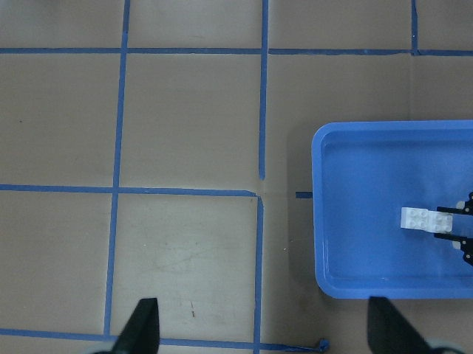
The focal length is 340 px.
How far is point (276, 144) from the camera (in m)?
0.562
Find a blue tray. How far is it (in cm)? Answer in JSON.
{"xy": [375, 169], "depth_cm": 54.5}
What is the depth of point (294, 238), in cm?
54.7
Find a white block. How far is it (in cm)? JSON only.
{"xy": [416, 219], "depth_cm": 51.8}
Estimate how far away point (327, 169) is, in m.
0.549
